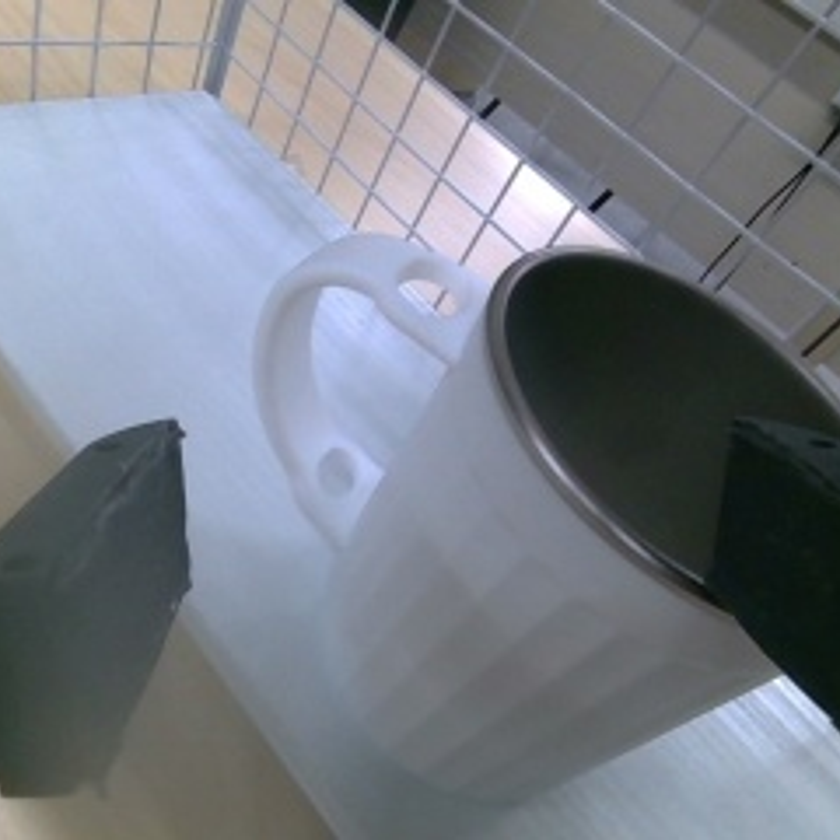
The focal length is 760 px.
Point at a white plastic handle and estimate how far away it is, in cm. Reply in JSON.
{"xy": [365, 264], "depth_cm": 14.8}
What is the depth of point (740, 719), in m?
0.221
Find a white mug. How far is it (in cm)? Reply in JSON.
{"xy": [537, 642], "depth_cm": 12.6}
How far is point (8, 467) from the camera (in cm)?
20.6
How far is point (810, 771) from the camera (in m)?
0.219
